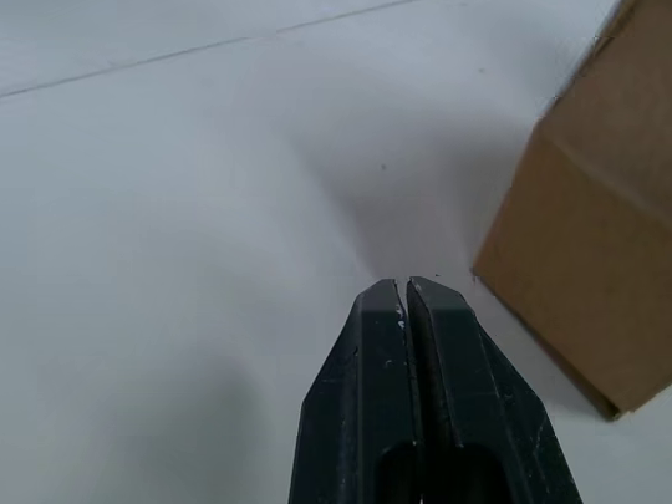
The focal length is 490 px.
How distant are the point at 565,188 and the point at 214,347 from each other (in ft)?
0.308

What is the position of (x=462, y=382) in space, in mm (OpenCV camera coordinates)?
(16, 17, 63)

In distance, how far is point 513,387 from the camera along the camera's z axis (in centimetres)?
6.3

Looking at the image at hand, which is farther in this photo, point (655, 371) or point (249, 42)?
point (249, 42)

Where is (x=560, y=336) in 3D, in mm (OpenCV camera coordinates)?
(64, 24, 136)

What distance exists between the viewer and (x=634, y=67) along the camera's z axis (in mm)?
102

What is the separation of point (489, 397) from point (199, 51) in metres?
0.191

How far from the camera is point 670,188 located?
0.096 meters

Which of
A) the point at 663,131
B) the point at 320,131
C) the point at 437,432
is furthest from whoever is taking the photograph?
the point at 320,131

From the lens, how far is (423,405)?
0.067 m

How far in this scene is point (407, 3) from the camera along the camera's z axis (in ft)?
0.805

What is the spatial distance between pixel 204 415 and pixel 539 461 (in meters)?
0.083

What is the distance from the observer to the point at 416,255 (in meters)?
0.156

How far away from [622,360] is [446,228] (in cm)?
6.5

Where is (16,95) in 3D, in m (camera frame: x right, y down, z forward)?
(-0.113, -0.055, 0.178)

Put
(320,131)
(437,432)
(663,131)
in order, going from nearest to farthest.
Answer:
(437,432)
(663,131)
(320,131)

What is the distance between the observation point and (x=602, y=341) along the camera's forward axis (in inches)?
4.90

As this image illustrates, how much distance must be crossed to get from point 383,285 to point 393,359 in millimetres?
20

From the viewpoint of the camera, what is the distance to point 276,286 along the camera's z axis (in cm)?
14.2

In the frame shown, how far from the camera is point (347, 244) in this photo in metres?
0.155

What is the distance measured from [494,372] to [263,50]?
0.183m

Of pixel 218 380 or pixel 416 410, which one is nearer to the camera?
pixel 416 410

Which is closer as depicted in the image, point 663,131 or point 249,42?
point 663,131
